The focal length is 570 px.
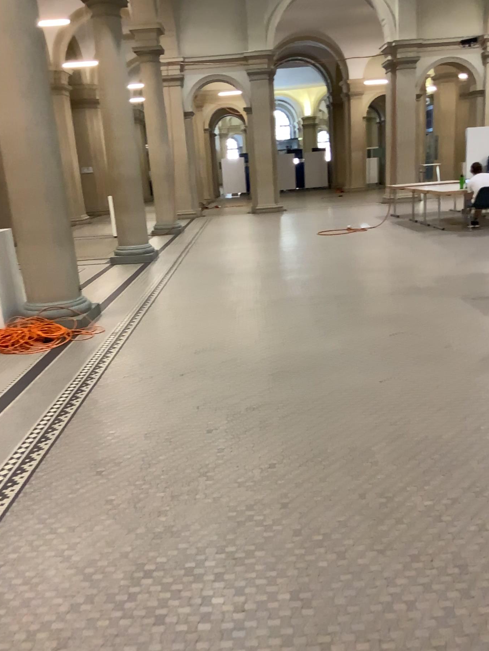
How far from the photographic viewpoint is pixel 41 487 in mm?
2883

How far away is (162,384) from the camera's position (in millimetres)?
4104

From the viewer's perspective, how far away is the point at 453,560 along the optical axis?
7.11 ft

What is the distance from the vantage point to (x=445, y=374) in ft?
12.9

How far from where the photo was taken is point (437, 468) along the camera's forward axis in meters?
2.78

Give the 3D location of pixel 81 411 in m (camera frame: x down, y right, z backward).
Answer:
(0.56, -1.06, -3.73)

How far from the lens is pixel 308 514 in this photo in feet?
8.21

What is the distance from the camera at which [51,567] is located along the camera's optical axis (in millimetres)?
2292

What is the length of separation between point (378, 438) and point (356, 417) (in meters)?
0.29

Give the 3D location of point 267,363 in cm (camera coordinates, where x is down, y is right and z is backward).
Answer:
(29, 18, -440)

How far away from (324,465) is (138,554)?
102 centimetres

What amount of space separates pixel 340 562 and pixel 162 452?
126 cm

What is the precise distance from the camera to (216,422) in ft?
11.3

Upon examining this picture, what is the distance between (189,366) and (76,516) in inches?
76.4

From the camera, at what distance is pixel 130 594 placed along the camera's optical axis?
2117mm

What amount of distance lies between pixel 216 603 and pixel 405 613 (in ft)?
2.13

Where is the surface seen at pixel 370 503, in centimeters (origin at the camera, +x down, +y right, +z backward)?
(79, 56, -255)

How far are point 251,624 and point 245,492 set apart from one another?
792 millimetres
